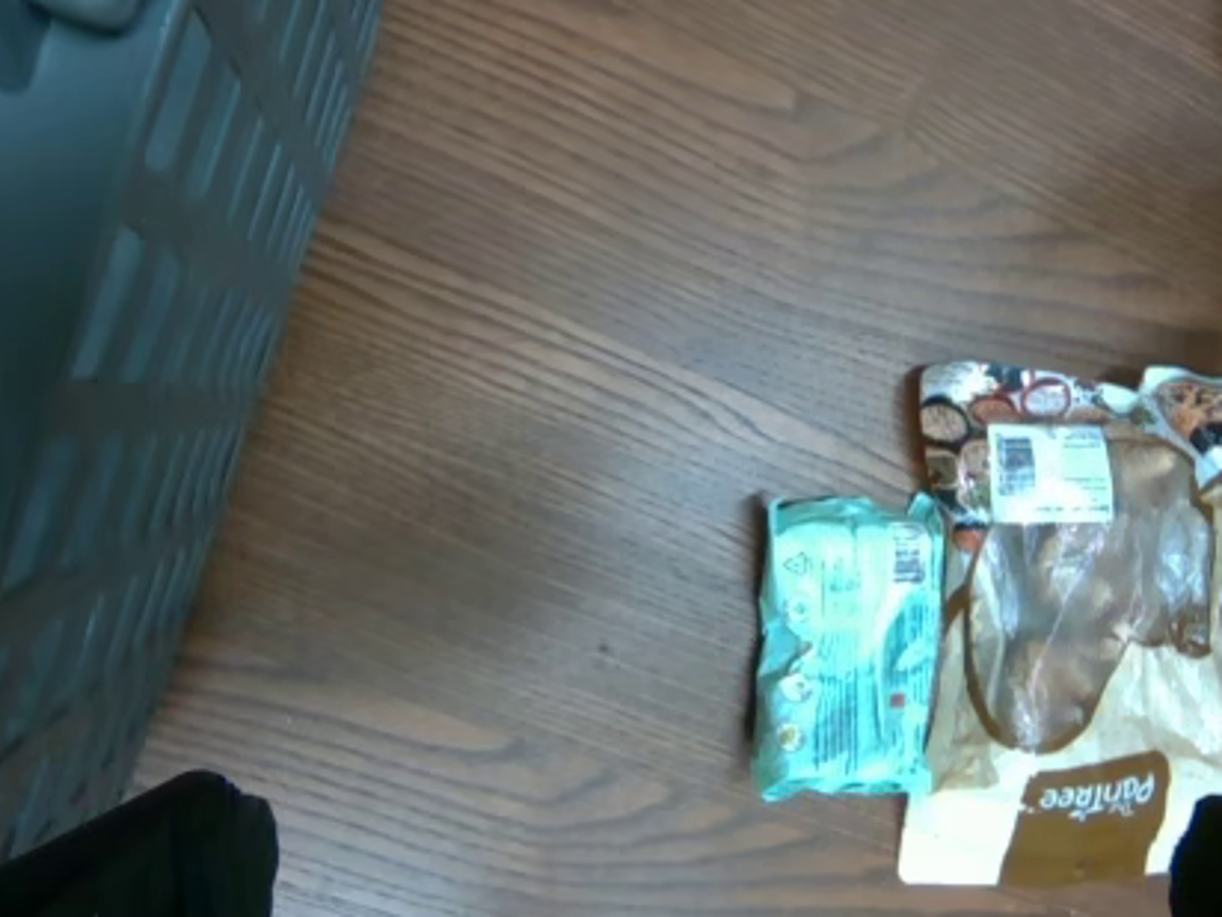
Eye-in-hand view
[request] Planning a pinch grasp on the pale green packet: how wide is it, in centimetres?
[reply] 6.9 centimeters.
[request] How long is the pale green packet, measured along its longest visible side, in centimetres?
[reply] 11.5 centimeters.
